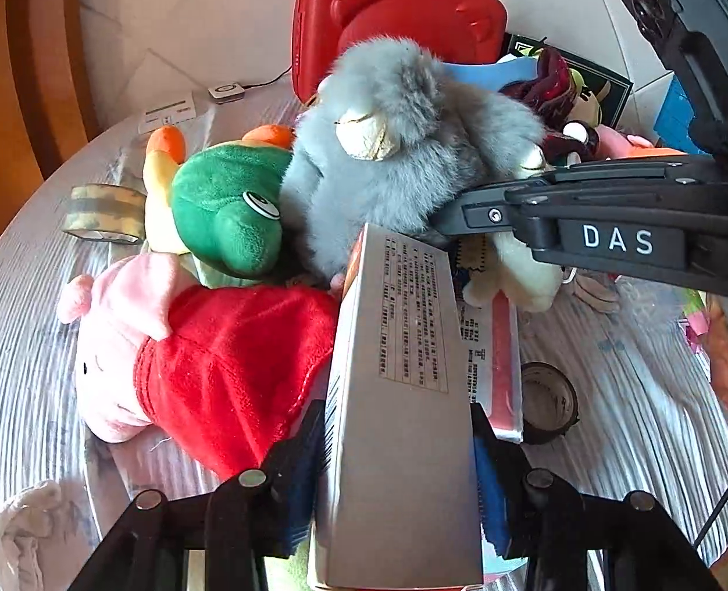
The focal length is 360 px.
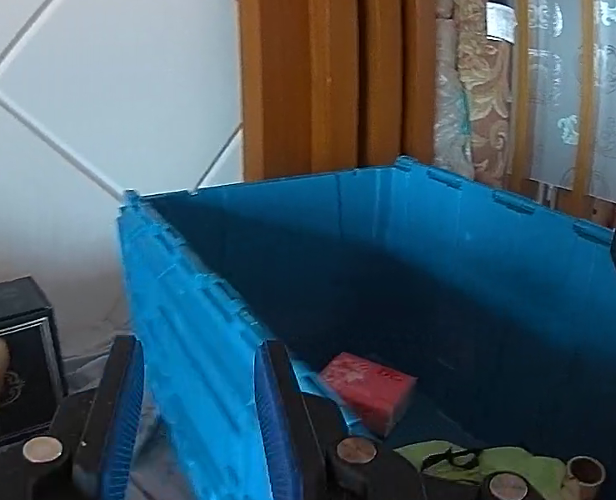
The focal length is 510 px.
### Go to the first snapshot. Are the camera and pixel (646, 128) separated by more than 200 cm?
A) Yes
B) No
B) No

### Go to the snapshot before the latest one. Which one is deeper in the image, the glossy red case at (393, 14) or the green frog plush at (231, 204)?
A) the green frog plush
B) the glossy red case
B) the glossy red case

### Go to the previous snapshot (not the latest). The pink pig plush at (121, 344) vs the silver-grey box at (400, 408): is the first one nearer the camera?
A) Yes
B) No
B) No

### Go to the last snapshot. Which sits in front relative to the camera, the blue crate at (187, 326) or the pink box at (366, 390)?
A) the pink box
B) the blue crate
B) the blue crate

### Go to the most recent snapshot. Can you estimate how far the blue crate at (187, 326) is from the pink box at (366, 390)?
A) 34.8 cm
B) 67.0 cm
A) 34.8 cm

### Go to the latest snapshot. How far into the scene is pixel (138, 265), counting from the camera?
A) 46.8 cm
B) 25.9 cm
A) 46.8 cm

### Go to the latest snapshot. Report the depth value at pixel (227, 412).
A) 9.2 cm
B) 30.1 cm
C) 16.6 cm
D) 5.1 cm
B) 30.1 cm

